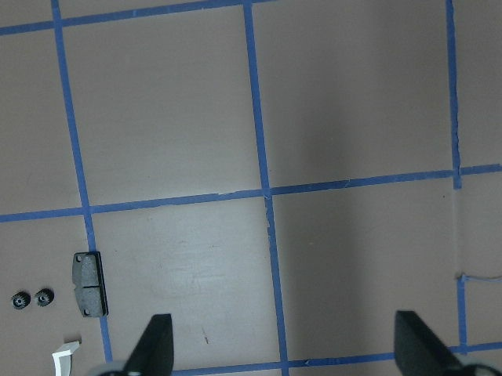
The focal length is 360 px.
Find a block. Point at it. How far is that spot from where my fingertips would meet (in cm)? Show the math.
Where the fingertips would meet: pixel (281, 319), depth ≈ 16.0 cm
Block: pixel (89, 283), depth ≈ 48.1 cm
Ahead = object depth − fingertip depth = 48.1 − 16.0 = 32.1 cm
Right of the fingertips ≈ -23.0 cm
Down from the fingertips ≈ 6.8 cm
Distance = √(ahead² + right² + down²) = √(32.1² + (-23.0)² + 6.8²) = 40.1 cm
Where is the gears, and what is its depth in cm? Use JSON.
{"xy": [46, 296], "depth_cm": 48.7}
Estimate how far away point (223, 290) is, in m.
0.488
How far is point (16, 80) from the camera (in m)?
0.463
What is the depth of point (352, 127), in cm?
45.9
